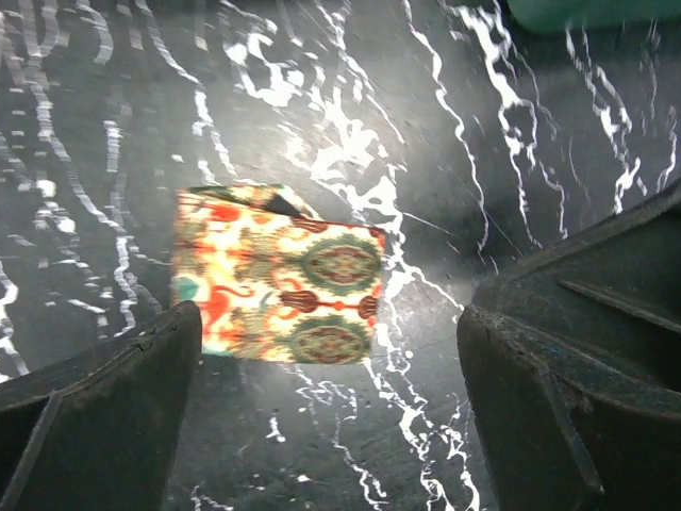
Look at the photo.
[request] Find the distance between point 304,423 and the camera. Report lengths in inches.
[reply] 10.7 inches
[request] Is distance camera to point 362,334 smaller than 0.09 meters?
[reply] No
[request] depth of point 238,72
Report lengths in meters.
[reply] 0.252 meters
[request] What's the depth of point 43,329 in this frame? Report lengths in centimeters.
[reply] 24.4 centimeters
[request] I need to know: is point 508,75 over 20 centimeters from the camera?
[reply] Yes
